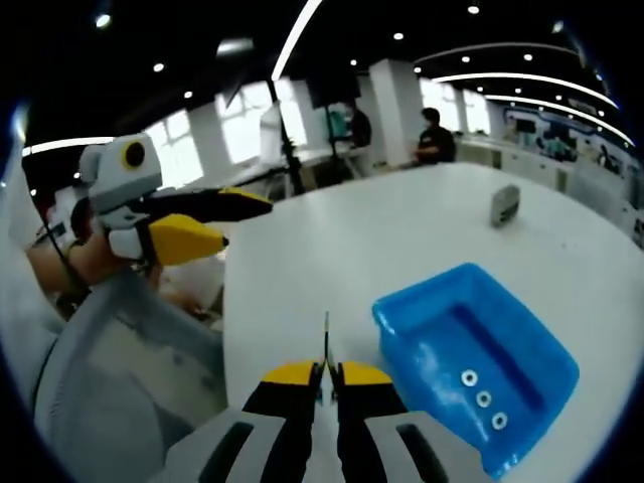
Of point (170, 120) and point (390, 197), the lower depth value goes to point (390, 197).
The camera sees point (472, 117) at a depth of 3.88 metres.
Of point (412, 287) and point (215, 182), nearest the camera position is point (412, 287).
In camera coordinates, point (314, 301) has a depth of 0.26 metres.
